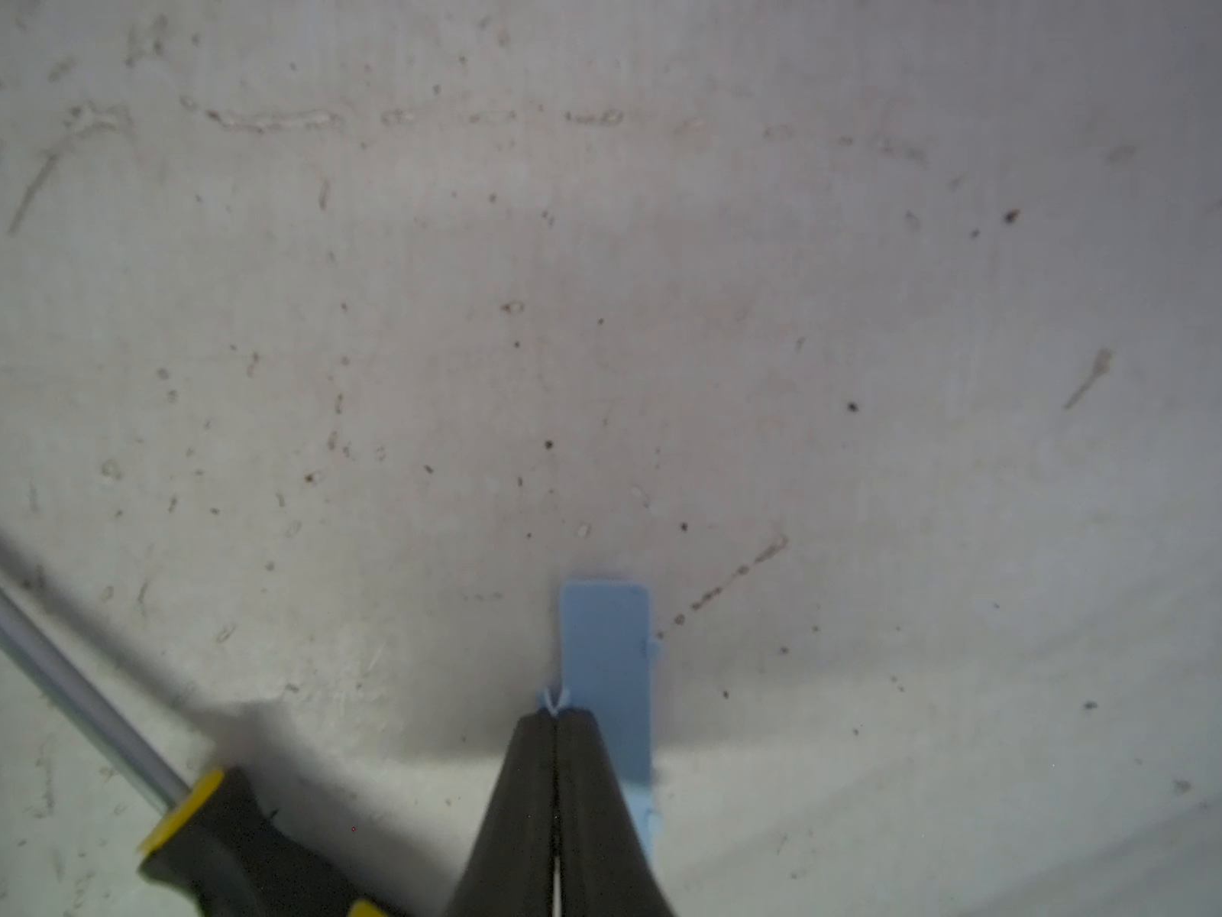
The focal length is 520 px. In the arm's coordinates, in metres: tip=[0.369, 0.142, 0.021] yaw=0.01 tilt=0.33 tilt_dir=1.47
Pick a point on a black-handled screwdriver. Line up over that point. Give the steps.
Black-handled screwdriver: pixel (58, 665)
Where the gripper would land: (553, 741)
Error right in the image ≈ -0.092 m
Error up in the image ≈ 0.013 m
Image right, in the arm's axes = (cos(yaw), sin(yaw)) = (cos(0.01), sin(0.01)) = (1.000, 0.010)
Image up, in the arm's axes = (-sin(yaw), cos(yaw)) = (-0.010, 1.000)
Move = error right * image right + error up * image up = -0.092 * (1.000, 0.010) + 0.013 * (-0.010, 1.000) = (-0.092, 0.012) m
Goal = tip + move = (0.369, 0.142) + (-0.092, 0.012) = (0.277, 0.154) m
Length of the move = sqrt((-0.092)^2 + 0.012^2) = 0.093 m
Lined up before moving (within 0.02 m)? 0.093 >= 0.02, so no
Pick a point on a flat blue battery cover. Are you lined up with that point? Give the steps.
Flat blue battery cover: pixel (607, 651)
Where the gripper would land: (553, 741)
Error right in the image ≈ 0.010 m
Error up in the image ≈ 0.014 m
Image right, in the arm's axes = (cos(yaw), sin(yaw)) = (cos(0.01), sin(0.01)) = (1.000, 0.010)
Image up, in the arm's axes = (-sin(yaw), cos(yaw)) = (-0.010, 1.000)
Move = error right * image right + error up * image up = 0.010 * (1.000, 0.010) + 0.014 * (-0.010, 1.000) = (0.010, 0.014) m
Goal = tip + move = (0.369, 0.142) + (0.010, 0.014) = (0.379, 0.156) m
Length of the move = sqrt(0.010^2 + 0.014^2) = 0.017 m
Lined up (within 0.02 m)? 0.017 < 0.02, so yes
